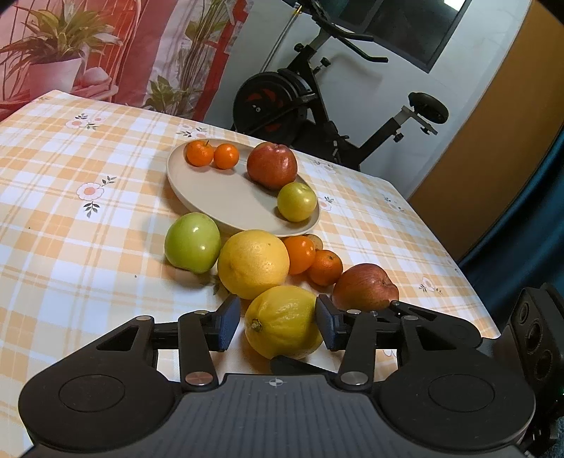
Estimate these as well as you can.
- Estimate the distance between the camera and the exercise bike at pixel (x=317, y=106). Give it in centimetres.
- 120.3 centimetres
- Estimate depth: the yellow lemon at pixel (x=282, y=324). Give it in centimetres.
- 14.9 centimetres
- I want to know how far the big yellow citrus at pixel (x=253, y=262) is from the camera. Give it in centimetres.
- 18.9 centimetres
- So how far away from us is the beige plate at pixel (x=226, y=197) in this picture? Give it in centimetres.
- 30.1 centimetres
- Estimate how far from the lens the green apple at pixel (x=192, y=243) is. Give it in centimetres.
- 18.5 centimetres
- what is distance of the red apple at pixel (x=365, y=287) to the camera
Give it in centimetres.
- 21.9 centimetres
